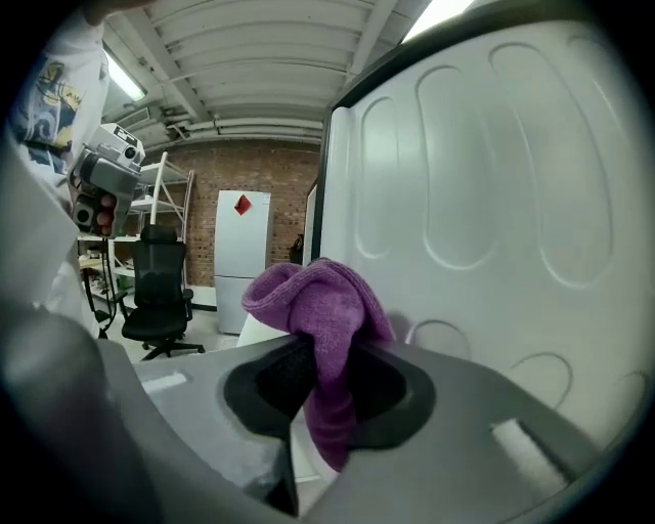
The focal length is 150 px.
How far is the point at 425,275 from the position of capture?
83 millimetres

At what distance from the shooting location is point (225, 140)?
5.115 ft

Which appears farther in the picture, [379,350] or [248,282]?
[248,282]

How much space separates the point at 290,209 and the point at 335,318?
1.97 meters

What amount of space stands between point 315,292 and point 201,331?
76.75 inches

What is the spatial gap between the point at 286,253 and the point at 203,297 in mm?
1292

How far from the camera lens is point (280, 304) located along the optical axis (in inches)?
3.37

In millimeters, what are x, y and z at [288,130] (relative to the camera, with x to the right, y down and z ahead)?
(-511, -1544, 1488)

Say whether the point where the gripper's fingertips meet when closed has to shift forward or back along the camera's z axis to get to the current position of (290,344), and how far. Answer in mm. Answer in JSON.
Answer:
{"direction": "back", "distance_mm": 29}

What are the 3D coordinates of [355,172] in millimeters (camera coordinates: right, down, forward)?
(23, -80, 129)

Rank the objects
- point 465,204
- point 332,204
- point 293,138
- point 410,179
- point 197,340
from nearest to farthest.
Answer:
point 465,204, point 410,179, point 332,204, point 197,340, point 293,138

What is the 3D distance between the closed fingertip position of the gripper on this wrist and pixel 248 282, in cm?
144.1

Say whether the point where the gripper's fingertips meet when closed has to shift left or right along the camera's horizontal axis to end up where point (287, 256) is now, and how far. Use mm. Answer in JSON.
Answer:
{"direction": "left", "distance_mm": 552}

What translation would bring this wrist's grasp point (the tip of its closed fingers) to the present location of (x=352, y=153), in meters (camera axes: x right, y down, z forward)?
(0.028, -0.156, 0.024)

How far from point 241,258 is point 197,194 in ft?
4.36

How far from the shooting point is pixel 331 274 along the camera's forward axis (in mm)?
88

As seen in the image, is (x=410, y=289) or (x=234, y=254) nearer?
(x=410, y=289)

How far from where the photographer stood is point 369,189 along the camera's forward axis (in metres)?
0.12

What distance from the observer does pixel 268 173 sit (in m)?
1.75

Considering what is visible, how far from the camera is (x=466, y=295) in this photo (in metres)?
0.06

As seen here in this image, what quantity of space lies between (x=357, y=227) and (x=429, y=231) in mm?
61

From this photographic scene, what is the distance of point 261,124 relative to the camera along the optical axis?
1.35 meters

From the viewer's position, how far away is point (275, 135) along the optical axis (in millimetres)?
1564

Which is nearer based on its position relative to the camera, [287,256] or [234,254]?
[234,254]

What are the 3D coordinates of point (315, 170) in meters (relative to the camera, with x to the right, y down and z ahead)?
(-0.199, -1.177, 1.860)

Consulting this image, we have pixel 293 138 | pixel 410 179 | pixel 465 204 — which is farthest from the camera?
pixel 293 138

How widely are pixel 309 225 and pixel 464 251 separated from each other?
476 mm
